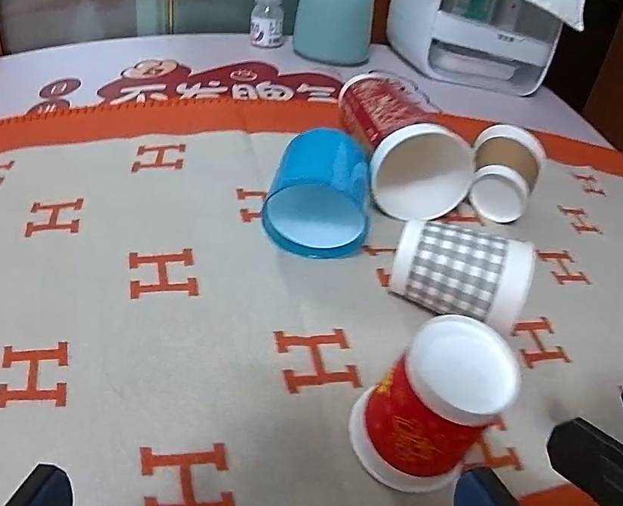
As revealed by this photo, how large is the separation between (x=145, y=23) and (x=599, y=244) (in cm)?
78.9

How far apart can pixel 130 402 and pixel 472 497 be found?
0.207 meters

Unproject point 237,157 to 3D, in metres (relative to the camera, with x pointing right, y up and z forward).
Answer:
(-0.070, 0.094, 0.441)

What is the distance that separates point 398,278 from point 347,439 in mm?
115

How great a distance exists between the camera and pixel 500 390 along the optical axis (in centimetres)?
19.8

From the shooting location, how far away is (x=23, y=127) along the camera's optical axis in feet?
1.493

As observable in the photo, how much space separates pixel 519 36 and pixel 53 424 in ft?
2.602

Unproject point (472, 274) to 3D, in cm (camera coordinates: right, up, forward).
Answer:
(10.4, -1.1, 28.8)

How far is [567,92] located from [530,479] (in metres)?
2.953

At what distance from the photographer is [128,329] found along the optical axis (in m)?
0.280

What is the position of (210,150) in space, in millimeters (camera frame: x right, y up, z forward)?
(-96, 103, 444)

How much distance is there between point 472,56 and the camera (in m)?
0.682

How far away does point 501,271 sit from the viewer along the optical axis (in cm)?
28.2

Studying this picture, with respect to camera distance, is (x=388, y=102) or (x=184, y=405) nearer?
(x=184, y=405)

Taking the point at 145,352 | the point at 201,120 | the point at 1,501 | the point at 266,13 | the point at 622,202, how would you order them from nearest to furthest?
the point at 1,501, the point at 145,352, the point at 201,120, the point at 622,202, the point at 266,13

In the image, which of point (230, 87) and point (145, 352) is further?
point (230, 87)

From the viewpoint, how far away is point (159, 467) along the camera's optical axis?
0.219 metres

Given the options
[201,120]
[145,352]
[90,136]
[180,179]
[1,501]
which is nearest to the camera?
[1,501]

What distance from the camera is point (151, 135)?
1.491 feet

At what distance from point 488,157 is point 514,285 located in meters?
0.196

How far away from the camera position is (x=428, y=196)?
408mm

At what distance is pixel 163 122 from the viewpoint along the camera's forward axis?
476 millimetres

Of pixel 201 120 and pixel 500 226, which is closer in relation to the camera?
pixel 500 226
